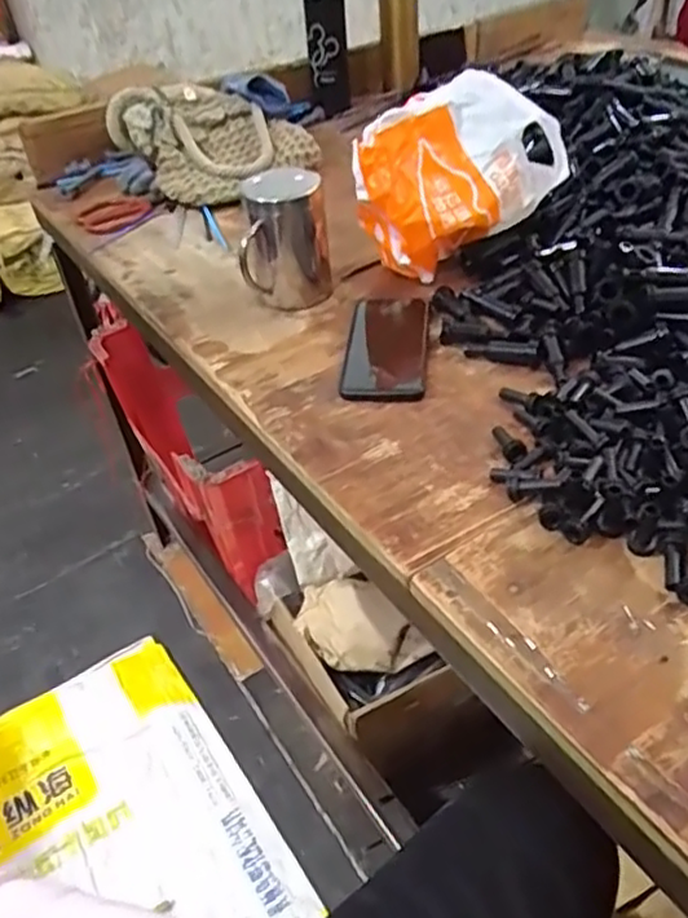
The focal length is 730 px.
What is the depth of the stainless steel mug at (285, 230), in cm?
73.7
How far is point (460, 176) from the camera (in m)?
0.684
